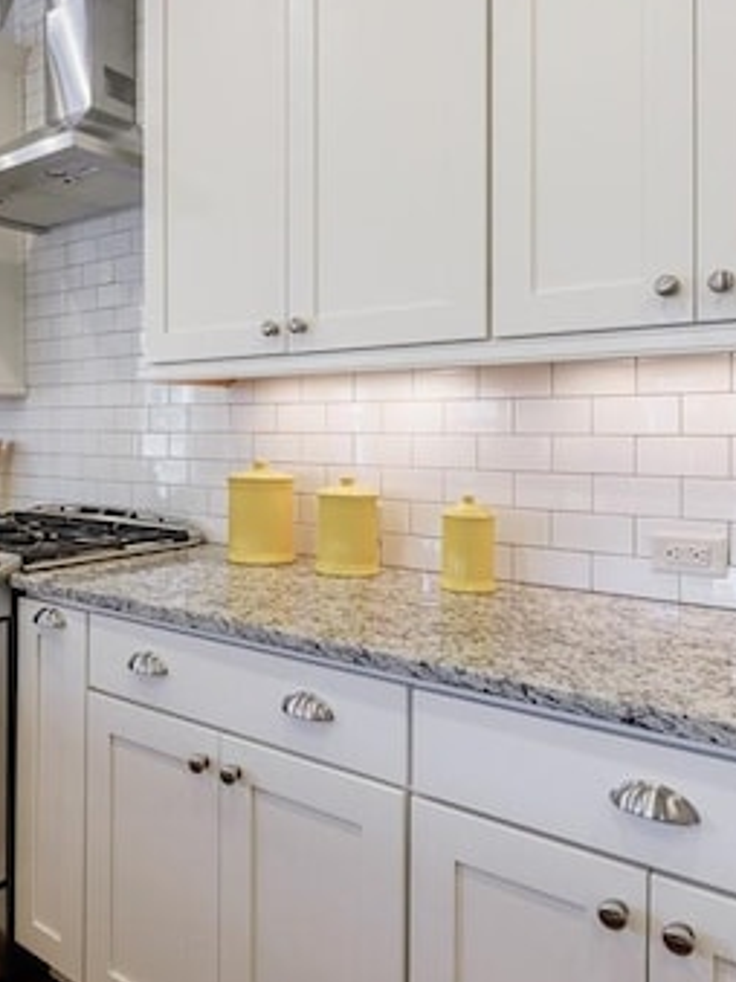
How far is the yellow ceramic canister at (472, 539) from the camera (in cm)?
165.6
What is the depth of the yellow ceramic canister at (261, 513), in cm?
197.1
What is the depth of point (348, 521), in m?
1.828
